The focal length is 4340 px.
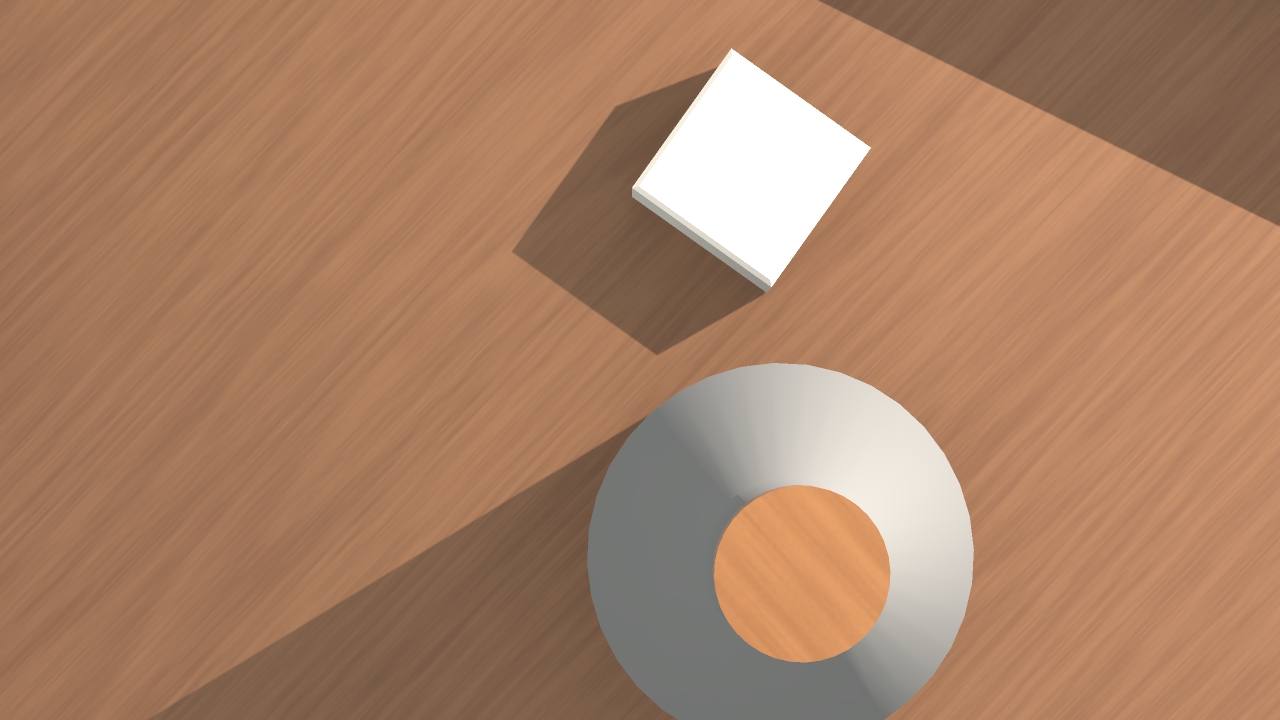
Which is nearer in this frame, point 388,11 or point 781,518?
point 781,518

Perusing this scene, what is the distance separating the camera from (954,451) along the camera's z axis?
3.410 feet

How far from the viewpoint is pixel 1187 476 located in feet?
3.410

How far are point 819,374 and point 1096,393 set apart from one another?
203 mm

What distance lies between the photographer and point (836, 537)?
0.738 metres

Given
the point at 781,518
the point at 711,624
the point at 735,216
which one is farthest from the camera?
the point at 735,216

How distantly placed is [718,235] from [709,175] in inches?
0.55

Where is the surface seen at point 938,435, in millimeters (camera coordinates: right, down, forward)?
(71, 18, 1040)

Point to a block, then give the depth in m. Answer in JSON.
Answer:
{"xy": [749, 170], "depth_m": 1.001}

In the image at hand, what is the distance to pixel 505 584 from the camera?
1.039m

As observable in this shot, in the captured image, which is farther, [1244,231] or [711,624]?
[1244,231]

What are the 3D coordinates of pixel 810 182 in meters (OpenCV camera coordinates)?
(0.039, -0.041, 1.001)

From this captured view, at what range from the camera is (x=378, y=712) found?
1038mm

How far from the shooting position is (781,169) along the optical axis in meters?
1.001

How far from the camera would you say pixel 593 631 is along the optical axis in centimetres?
103.9

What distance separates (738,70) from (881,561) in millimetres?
283

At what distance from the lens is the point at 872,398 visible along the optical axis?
2.784 feet

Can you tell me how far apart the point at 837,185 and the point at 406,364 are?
0.381 feet
